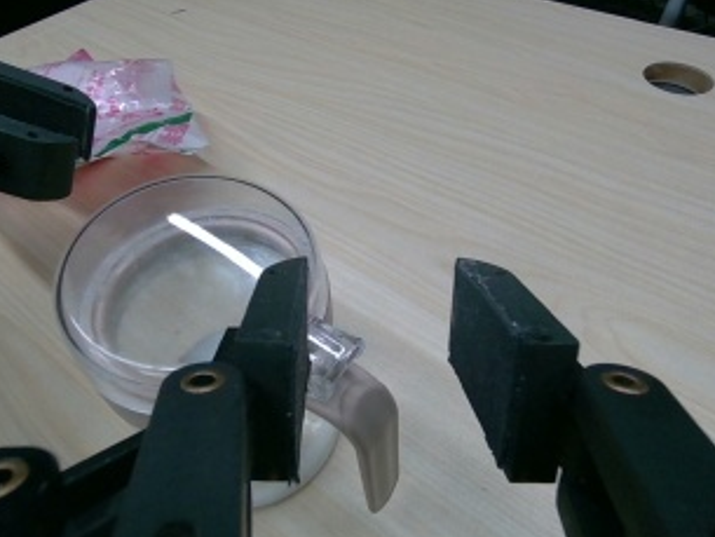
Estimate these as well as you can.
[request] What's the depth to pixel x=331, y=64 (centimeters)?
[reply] 43.0 cm
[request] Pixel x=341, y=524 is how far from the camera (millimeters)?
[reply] 200 mm
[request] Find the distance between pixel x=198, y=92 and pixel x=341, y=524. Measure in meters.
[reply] 0.341 m
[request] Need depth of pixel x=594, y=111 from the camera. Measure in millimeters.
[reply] 377 mm
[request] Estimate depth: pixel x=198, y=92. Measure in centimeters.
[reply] 40.6 cm
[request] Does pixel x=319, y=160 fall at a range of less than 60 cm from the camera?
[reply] Yes
